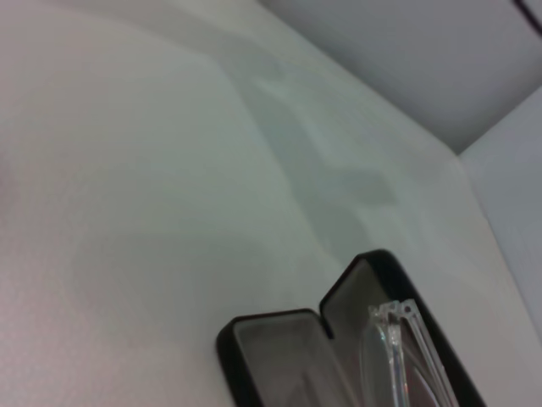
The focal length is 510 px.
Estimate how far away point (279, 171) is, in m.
0.393
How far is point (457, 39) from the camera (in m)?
0.595
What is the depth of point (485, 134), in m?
0.654
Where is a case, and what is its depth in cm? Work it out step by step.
Pixel: (298, 358)
Endpoints: (223, 328), (439, 328)
Span in the image = 439 - 223 = 216 px
Real span ≈ 10.7 cm
Depth = focal length * real span / span in the image = 510 * 10.7 / 216 = 25.3 cm
